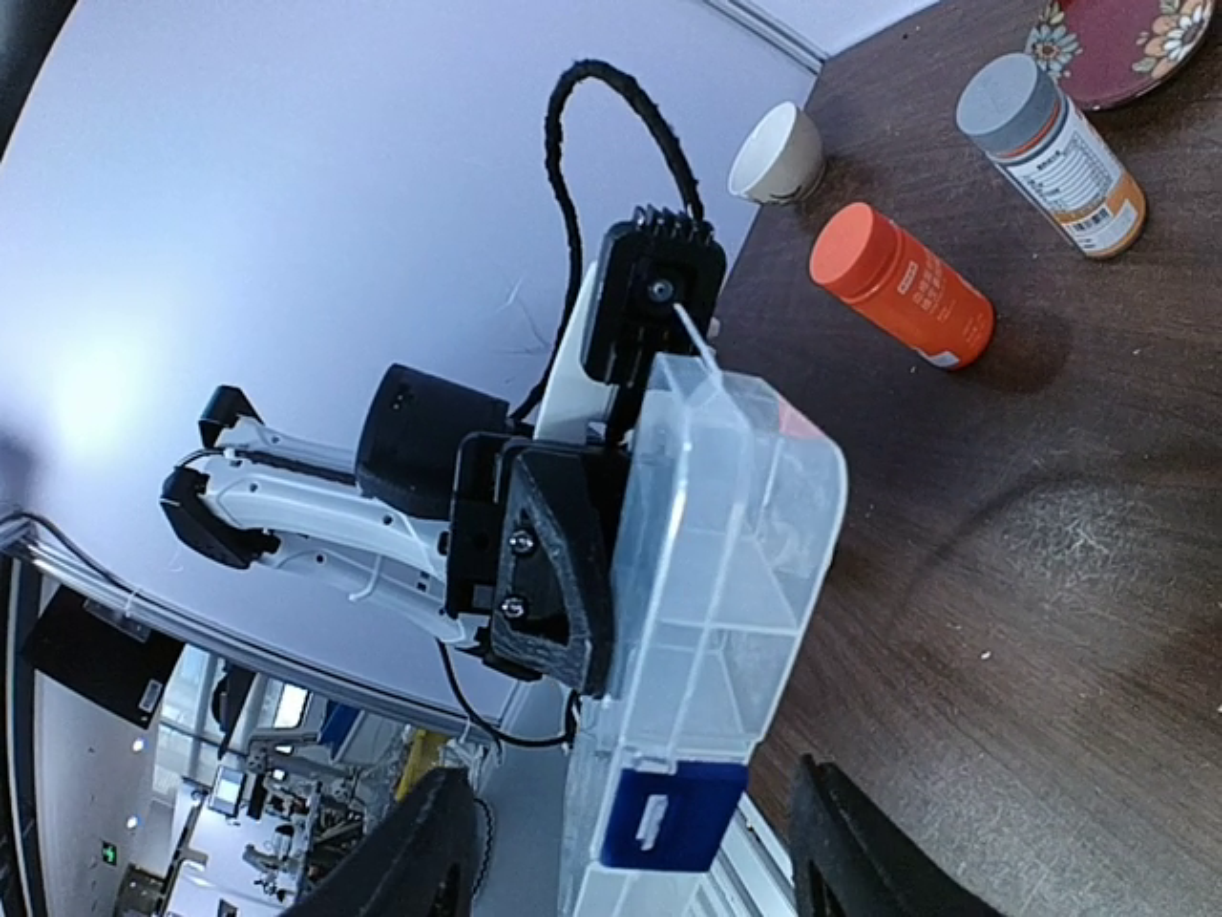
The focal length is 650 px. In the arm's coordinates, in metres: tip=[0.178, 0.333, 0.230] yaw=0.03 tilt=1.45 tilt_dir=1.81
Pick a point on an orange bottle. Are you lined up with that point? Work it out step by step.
Orange bottle: pixel (867, 262)
Where the gripper would land if lowered straight down: (631, 801)
Gap right in the picture ≈ 0.055 m
Gap up in the picture ≈ 0.257 m
Picture right, in the arm's axes = (cos(yaw), sin(yaw)) = (cos(0.03), sin(0.03)) = (1.000, 0.030)
Picture up, in the arm's axes = (-sin(yaw), cos(yaw)) = (-0.030, 1.000)
Move = gap right * picture right + gap up * picture up = 0.055 * (1.000, 0.030) + 0.257 * (-0.030, 1.000) = (0.047, 0.259) m
New position = tip + move = (0.178, 0.333) + (0.047, 0.259) = (0.225, 0.592) m
Distance to move = sqrt(0.047^2 + 0.259^2) = 0.263 m
Lined up (within 0.02 m)? 0.263 >= 0.02, so no
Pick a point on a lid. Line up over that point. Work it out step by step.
Lid: pixel (1007, 104)
Where the gripper would land if lowered straight down: (631, 801)
Gap right in the picture ≈ 0.159 m
Gap up in the picture ≈ 0.230 m
Picture right, in the arm's axes = (cos(yaw), sin(yaw)) = (cos(0.03), sin(0.03)) = (1.000, 0.030)
Picture up, in the arm's axes = (-sin(yaw), cos(yaw)) = (-0.030, 1.000)
Move = gap right * picture right + gap up * picture up = 0.159 * (1.000, 0.030) + 0.230 * (-0.030, 1.000) = (0.152, 0.235) m
New position = tip + move = (0.178, 0.333) + (0.152, 0.235) = (0.330, 0.568) m
Distance to move = sqrt(0.152^2 + 0.235^2) = 0.280 m
Lined up before the move (within 0.02 m)? 0.280 >= 0.02, so no
